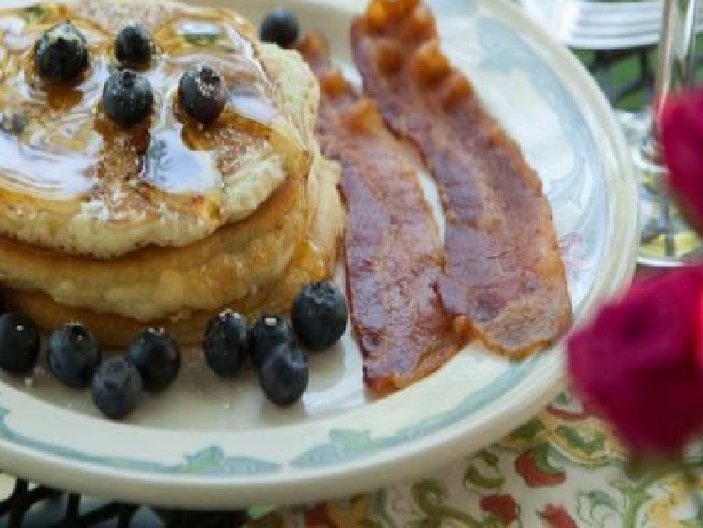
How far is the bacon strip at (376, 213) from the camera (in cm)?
75.1
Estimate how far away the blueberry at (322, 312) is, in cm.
70.6
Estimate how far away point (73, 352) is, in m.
0.687
